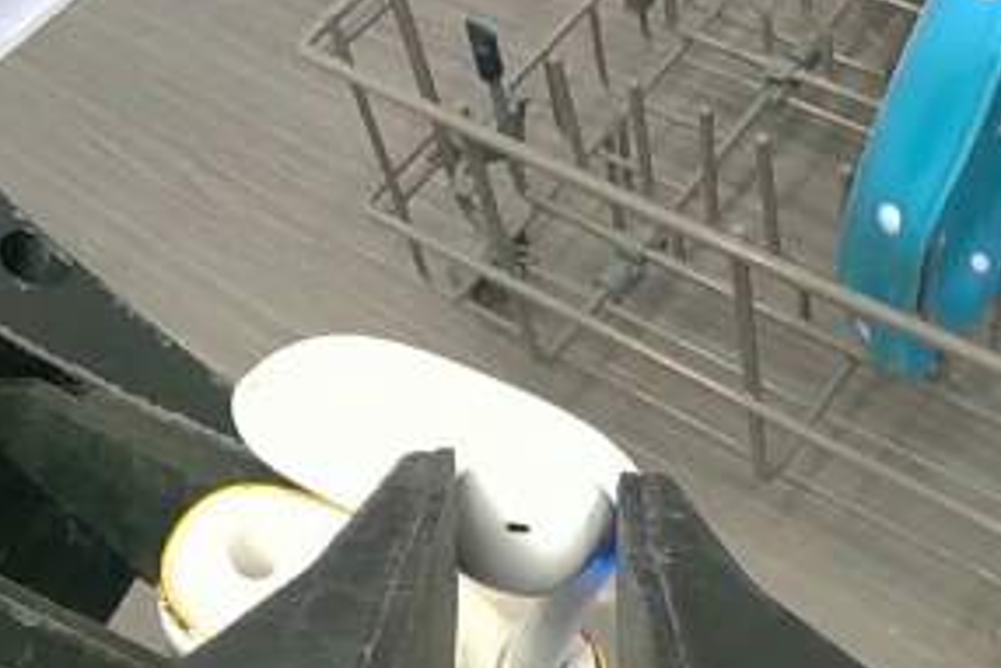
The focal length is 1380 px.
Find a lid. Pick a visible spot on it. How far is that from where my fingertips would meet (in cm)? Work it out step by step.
Where the fingertips would meet: pixel (532, 513), depth ≈ 14.9 cm
Lid: pixel (330, 410), depth ≈ 15.9 cm
Forward = object depth - fingertip depth = 15.9 - 14.9 = 1.0 cm
Right of the fingertips ≈ -2.4 cm
Down from the fingertips ≈ -1.1 cm
Distance = √(forward² + right² + down²) = √(1.0² + (-2.4)² + (-1.1)²) = 2.8 cm
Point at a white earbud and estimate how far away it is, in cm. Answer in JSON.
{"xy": [533, 533], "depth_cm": 14.9}
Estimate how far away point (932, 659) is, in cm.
42.1
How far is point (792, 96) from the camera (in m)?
0.561
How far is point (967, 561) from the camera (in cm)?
43.5
